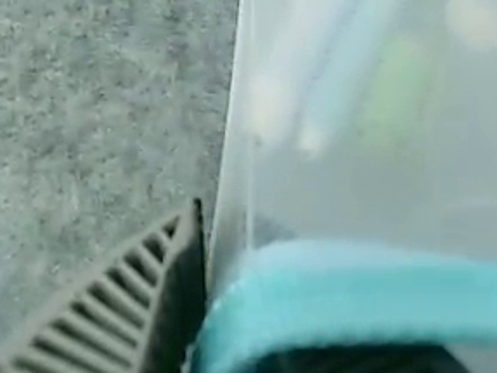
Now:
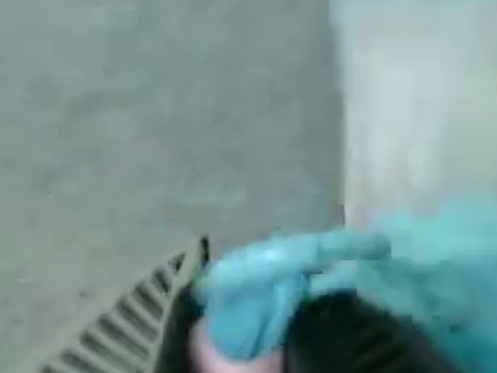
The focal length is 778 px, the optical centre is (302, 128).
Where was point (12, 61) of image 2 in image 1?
out of view
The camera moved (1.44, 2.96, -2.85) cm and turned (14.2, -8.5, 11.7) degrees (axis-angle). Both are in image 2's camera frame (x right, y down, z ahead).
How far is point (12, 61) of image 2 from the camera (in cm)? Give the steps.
Same point in image 1: out of view, so can't triangulate
Estimated depth ≈ 31.2 cm
